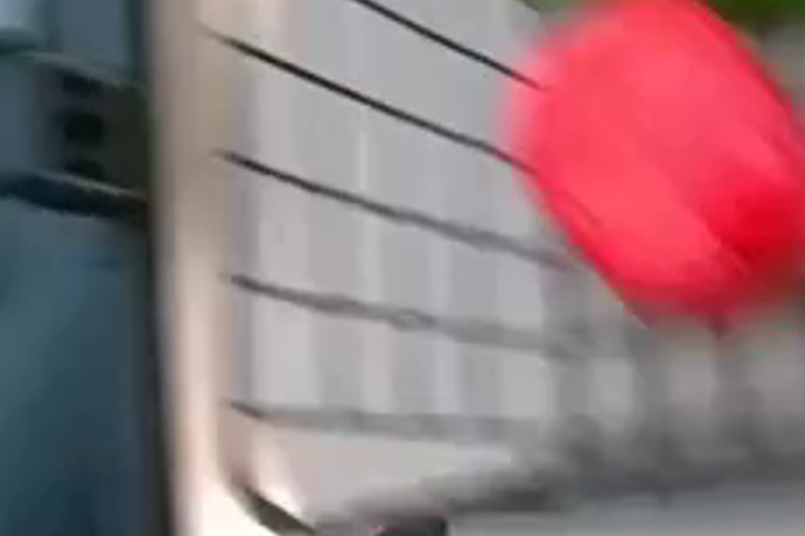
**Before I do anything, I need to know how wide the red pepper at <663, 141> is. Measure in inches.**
3.4 inches, roughly.

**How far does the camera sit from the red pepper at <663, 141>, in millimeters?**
Estimated at 270 millimeters.

